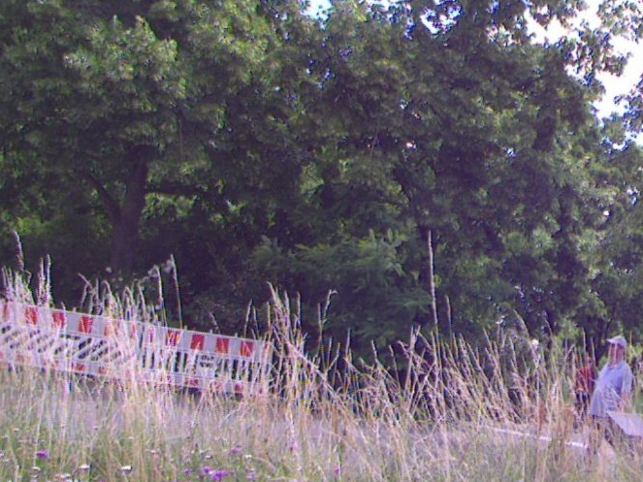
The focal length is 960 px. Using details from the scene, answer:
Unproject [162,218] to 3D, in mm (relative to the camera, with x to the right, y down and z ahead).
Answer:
(-3094, -384, 20888)

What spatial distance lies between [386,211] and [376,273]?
108 inches

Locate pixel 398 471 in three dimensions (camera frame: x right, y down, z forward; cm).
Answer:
(46, 136, 586)

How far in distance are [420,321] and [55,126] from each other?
22.7 feet

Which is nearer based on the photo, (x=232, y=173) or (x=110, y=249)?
(x=232, y=173)

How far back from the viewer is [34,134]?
2029 centimetres

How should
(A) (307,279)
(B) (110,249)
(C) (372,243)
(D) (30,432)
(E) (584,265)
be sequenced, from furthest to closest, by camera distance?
(B) (110,249) > (E) (584,265) > (A) (307,279) > (C) (372,243) > (D) (30,432)

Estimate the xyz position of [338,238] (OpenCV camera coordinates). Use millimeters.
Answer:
(363, -48, 18260)

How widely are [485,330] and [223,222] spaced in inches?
281

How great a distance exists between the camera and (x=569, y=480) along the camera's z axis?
171 inches

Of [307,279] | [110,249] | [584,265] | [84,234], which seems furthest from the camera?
[84,234]

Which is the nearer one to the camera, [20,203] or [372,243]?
[372,243]

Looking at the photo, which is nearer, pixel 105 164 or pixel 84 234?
pixel 105 164

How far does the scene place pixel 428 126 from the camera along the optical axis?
2052cm

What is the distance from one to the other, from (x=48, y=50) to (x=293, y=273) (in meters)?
6.05

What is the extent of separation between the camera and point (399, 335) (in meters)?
16.7

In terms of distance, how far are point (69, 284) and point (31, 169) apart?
7.82ft

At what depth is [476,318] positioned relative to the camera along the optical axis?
21250 millimetres

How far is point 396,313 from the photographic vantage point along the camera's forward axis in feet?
54.9

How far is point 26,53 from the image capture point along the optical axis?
17.5 m

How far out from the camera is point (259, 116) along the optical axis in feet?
60.8

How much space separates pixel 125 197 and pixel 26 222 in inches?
88.8

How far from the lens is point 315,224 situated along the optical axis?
707 inches
